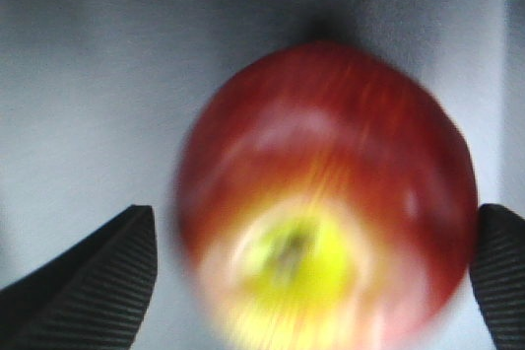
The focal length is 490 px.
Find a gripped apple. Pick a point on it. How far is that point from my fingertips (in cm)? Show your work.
Where the fingertips would meet: at (316, 243), depth ≈ 12.0 cm
Gripped apple: at (327, 193), depth ≈ 9.1 cm
Forward = object depth − fingertip depth = 9.1 − 12.0 = -2.9 cm
Right of the fingertips ≈ 0.2 cm
Down from the fingertips ≈ -1.7 cm
Straight-line distance = √(forward² + right² + down²) = √((-2.9)² + 0.2² + (-1.7)²) = 3.4 cm
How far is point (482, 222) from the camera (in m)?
0.113
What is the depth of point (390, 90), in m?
0.100
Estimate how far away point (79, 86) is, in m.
0.164
